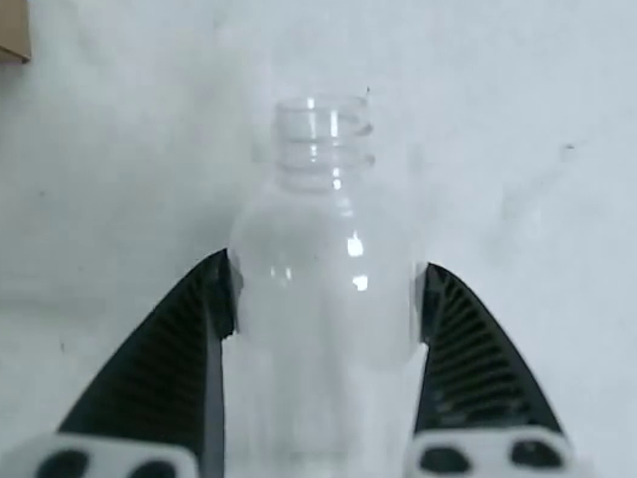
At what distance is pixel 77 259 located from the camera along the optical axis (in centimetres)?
16.0

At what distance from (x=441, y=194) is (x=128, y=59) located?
9.9cm

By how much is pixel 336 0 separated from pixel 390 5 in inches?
0.63

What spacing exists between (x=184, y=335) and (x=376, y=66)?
0.314ft

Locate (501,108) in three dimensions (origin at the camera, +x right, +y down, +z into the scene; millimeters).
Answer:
(55, -39, 161)

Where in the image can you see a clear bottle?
(323, 258)

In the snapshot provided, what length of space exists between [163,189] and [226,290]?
0.042 meters

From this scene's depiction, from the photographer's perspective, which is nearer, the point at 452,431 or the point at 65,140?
the point at 452,431

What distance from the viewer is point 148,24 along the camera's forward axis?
0.507 feet

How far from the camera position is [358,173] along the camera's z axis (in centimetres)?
15.6

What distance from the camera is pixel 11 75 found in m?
0.154

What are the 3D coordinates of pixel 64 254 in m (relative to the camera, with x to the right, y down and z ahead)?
(-0.073, 0.004, 0.159)

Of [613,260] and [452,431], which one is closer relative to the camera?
[452,431]

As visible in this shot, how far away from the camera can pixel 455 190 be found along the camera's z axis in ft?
0.533

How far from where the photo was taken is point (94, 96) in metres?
0.156

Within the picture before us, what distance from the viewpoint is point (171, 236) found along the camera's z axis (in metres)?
0.160

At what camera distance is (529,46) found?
0.523 ft
